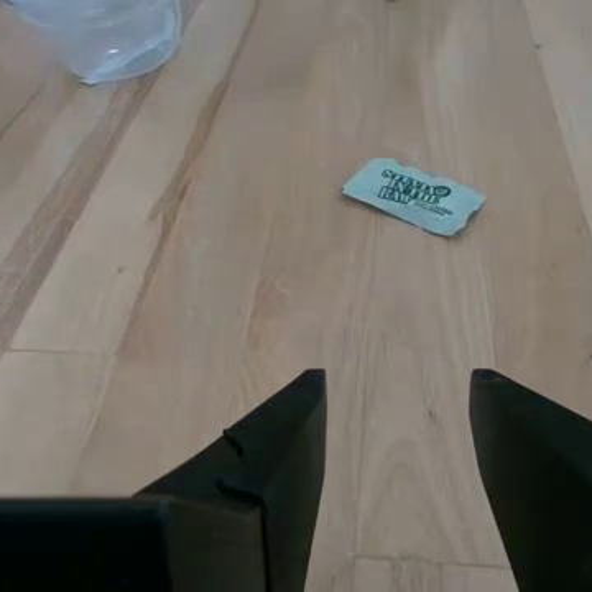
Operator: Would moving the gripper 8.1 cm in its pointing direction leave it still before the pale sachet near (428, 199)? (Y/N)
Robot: Y
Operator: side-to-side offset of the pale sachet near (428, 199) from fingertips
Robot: Right: 2.7 cm
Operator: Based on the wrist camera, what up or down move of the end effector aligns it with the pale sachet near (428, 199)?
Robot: Up: 1.2 cm
